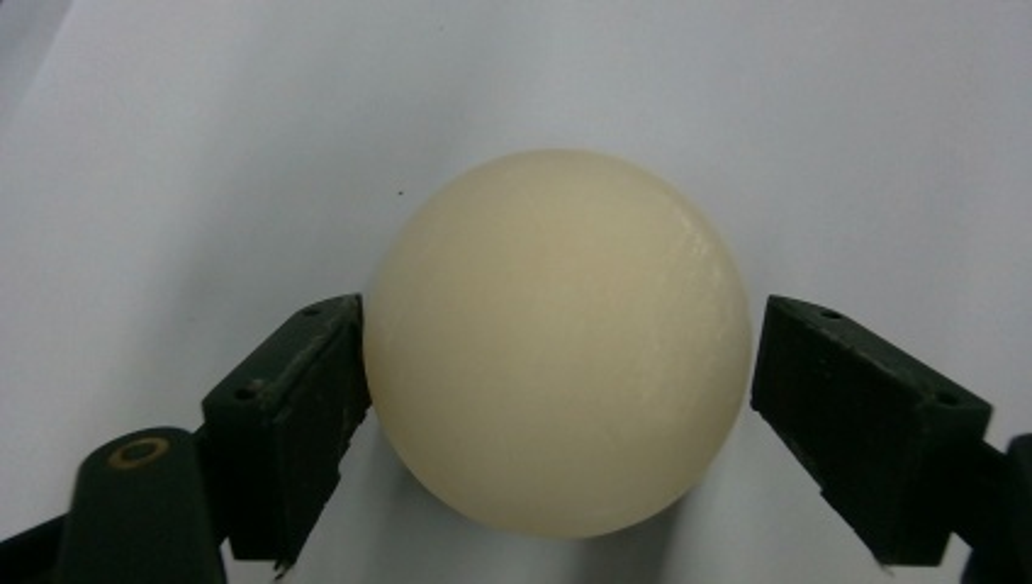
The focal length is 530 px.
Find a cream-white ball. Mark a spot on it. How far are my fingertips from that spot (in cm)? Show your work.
Where the fingertips would meet: at (561, 327), depth ≈ 11.4 cm
Cream-white ball: at (556, 315), depth ≈ 7.6 cm
Ahead = object depth - fingertip depth = 7.6 - 11.4 = -3.8 cm
Right of the fingertips ≈ -0.4 cm
Down from the fingertips ≈ -0.4 cm
Total distance = sqrt(ahead^2 + right^2 + down^2) = sqrt((-3.8)^2 + (-0.4)^2 + (-0.4)^2) = 3.8 cm
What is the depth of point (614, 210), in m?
0.089
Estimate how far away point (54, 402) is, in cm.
11.7
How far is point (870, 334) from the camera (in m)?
0.079
